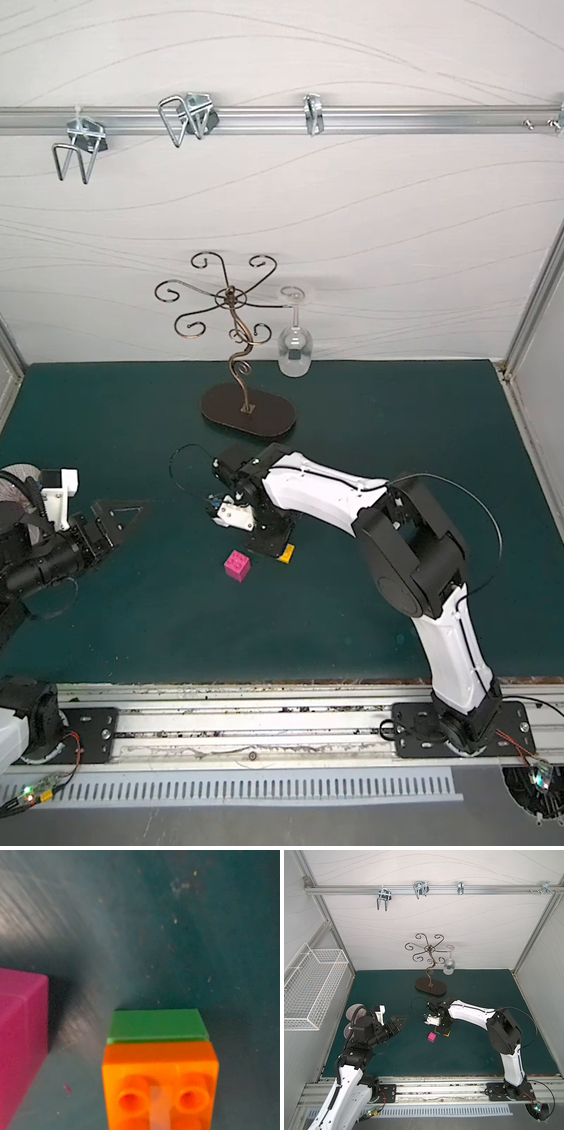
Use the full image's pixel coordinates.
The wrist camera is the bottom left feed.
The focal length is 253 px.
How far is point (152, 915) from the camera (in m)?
0.086
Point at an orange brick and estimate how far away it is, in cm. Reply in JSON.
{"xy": [159, 1102], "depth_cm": 7.7}
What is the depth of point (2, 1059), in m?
0.062
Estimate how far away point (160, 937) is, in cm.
8.9
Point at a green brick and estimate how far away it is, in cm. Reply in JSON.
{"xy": [157, 1025], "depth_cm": 8.6}
